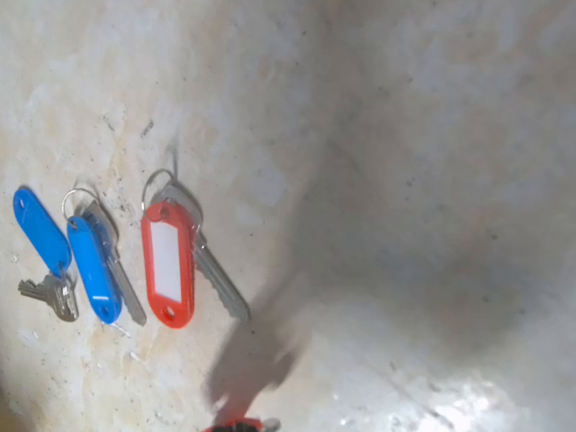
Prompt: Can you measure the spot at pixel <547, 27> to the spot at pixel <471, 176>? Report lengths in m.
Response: Approximately 0.030 metres.

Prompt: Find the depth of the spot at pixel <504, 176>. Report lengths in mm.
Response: Maybe 95 millimetres.

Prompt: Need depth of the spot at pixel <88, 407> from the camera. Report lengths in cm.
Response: Around 18.2 centimetres.

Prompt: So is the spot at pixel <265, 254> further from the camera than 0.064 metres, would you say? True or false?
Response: True.

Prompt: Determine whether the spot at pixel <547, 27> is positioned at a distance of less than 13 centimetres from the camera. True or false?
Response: True.

